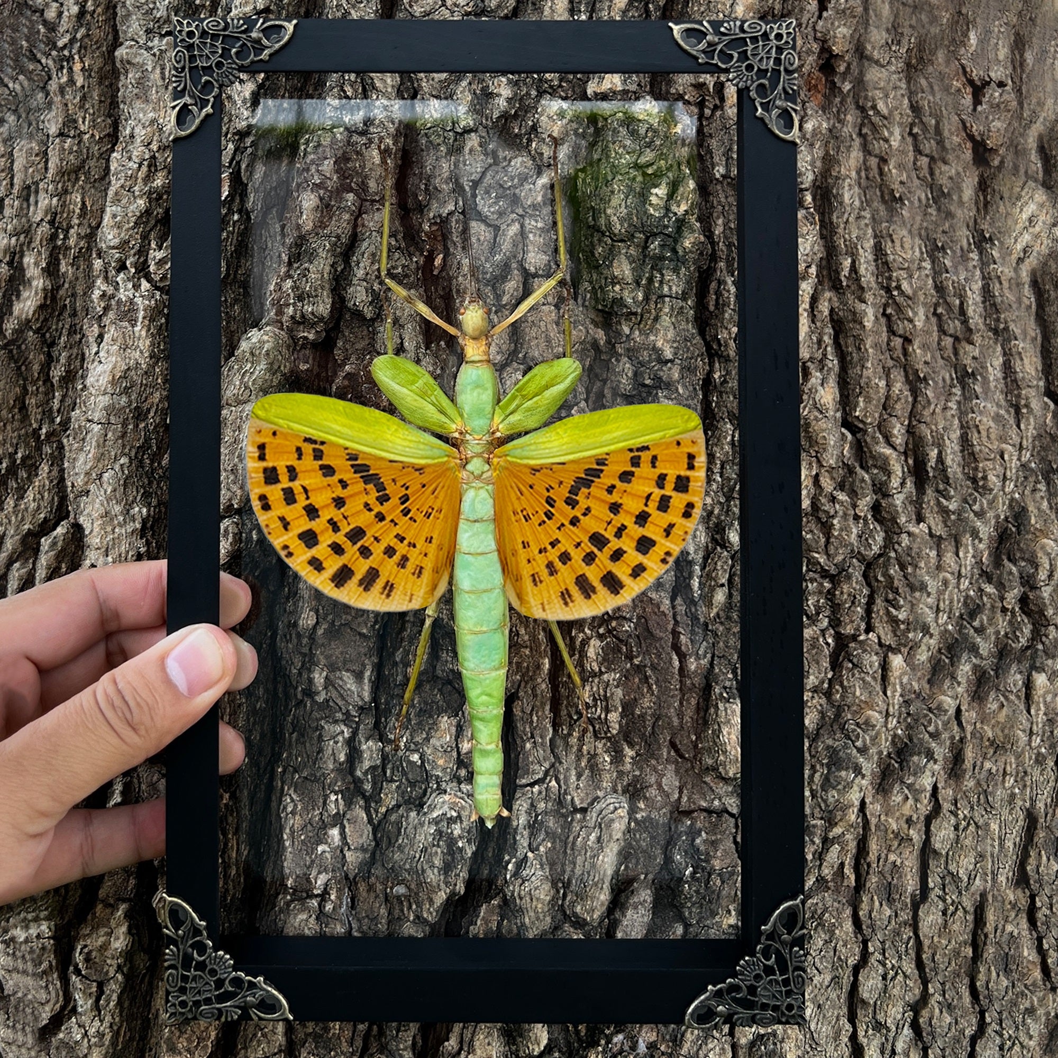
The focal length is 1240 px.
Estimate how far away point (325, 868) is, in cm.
32.6
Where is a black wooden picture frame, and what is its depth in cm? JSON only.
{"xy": [764, 566], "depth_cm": 31.8}
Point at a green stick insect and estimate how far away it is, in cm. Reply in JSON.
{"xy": [474, 498], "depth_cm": 32.5}
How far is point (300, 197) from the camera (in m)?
0.328
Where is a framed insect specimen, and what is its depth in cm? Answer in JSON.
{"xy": [483, 521], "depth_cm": 32.5}
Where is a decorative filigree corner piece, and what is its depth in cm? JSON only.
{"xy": [207, 974], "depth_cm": 31.5}
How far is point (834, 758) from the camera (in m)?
0.352
